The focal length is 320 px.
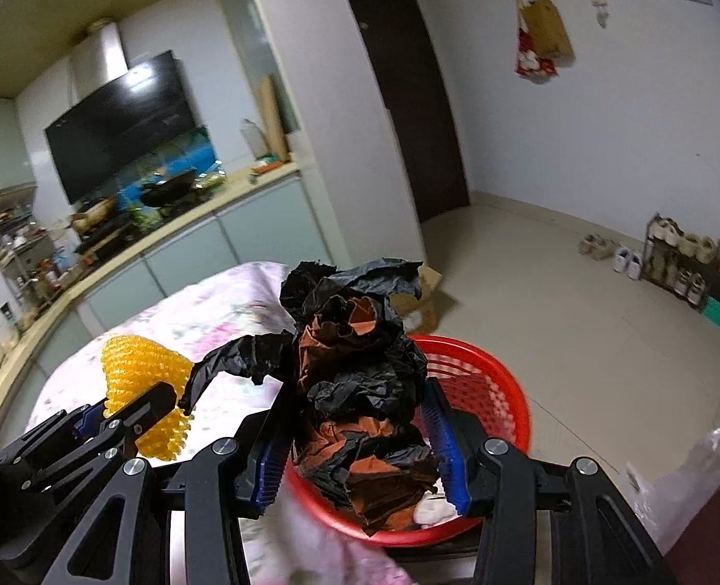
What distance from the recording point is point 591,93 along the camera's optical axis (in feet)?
3.44

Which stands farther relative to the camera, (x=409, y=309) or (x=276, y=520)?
(x=409, y=309)

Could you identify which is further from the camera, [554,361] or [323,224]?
[323,224]

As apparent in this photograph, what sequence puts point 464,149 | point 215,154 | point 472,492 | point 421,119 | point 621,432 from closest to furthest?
point 472,492 → point 621,432 → point 215,154 → point 421,119 → point 464,149

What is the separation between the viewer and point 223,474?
0.204 feet

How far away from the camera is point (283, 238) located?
1.32 meters

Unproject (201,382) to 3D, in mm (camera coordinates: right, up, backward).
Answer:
(-56, -31, -98)

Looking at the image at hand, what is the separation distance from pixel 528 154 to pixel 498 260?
0.79m

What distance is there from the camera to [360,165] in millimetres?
1066

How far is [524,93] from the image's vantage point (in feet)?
4.70

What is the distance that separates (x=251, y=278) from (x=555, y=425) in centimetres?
92.8

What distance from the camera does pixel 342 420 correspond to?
0.09 metres

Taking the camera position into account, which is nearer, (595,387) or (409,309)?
(595,387)

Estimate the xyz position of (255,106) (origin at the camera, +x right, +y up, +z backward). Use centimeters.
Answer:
(-58.8, 105.9, -150.1)

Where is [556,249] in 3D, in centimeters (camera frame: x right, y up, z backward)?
(110.3, 25.9, -153.0)

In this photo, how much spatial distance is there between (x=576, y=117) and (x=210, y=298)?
187.4 cm

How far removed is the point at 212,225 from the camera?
1169mm

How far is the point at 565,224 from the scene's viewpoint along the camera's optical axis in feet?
5.51

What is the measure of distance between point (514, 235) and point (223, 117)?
1.84 meters

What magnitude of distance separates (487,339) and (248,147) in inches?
61.85

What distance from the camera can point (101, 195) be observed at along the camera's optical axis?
1270 mm

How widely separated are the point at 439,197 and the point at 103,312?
2.27 m

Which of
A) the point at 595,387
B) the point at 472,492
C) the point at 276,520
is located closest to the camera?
the point at 472,492
